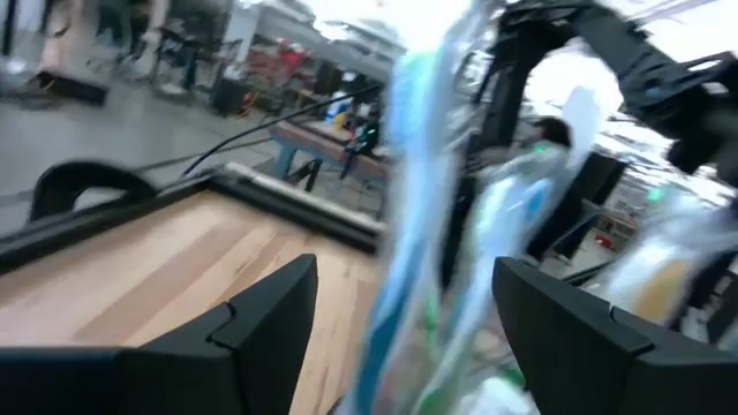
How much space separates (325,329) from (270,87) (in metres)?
4.301

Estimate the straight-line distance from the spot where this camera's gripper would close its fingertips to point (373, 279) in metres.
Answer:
0.364

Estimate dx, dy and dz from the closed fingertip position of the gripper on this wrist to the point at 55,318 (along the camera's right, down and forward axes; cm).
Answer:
(-20.7, 4.8, 12.1)

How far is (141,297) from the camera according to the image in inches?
10.88

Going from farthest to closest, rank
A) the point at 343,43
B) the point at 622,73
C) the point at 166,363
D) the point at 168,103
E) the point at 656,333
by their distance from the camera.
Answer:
the point at 168,103, the point at 343,43, the point at 622,73, the point at 656,333, the point at 166,363

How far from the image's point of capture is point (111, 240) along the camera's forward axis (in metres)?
0.326

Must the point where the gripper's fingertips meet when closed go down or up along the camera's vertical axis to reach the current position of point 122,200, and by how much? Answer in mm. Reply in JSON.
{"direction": "up", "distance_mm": 30}

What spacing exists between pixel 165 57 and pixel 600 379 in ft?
16.546

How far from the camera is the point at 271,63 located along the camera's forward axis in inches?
163.47

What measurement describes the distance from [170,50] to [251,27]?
969mm

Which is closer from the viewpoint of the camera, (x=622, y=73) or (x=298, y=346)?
(x=298, y=346)

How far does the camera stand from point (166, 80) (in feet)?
13.845

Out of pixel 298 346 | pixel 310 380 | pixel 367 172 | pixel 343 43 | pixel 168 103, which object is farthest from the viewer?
pixel 168 103

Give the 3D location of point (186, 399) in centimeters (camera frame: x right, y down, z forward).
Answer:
(-2.2, 2.3, 4.5)

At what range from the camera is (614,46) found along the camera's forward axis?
0.389 m

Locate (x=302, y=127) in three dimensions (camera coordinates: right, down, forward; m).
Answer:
(-0.295, -0.358, 1.606)

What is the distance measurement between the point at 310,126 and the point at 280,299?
5.541ft

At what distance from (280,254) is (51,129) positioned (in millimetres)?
3038

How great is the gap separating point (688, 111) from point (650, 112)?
27 millimetres

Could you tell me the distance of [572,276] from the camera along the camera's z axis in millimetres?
545

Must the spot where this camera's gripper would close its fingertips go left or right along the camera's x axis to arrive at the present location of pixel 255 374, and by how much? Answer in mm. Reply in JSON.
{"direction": "left", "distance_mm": 30}

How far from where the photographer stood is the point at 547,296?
0.077m

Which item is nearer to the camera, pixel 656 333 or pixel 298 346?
pixel 656 333

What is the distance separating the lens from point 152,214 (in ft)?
1.298

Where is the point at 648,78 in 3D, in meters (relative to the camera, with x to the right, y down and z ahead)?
(0.255, -0.121, 0.339)

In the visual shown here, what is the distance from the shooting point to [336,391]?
0.268m

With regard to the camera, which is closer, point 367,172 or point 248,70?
point 367,172
